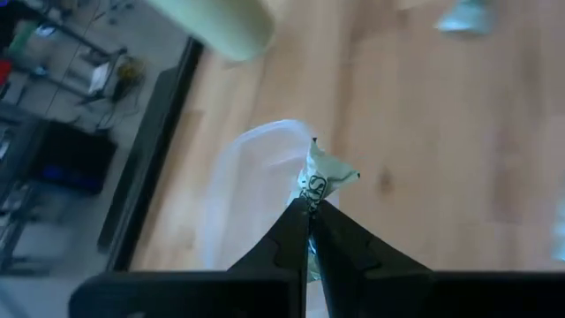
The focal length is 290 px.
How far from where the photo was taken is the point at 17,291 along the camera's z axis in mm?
2448

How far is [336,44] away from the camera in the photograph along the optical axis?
271 mm

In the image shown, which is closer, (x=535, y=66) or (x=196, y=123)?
(x=535, y=66)

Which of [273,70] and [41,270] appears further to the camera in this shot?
[41,270]

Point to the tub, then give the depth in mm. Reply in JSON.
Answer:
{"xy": [256, 177], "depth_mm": 267}

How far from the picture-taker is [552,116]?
160 millimetres

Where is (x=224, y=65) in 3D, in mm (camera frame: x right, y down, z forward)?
(-77, -122, 363)

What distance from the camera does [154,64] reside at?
258.6cm

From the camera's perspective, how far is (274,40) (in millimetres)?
325

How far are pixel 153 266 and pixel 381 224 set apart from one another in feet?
0.804

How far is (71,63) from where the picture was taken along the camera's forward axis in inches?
118.68

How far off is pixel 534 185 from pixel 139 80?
9.813 feet

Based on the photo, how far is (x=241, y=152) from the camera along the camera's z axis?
0.291 m

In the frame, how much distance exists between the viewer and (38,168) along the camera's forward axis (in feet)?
6.441

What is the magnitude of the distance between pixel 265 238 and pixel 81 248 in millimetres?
2636

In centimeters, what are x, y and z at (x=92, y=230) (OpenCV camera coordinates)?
(-144.8, 52.0, 212.8)

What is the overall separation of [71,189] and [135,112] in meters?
0.779

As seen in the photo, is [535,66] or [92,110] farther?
[92,110]
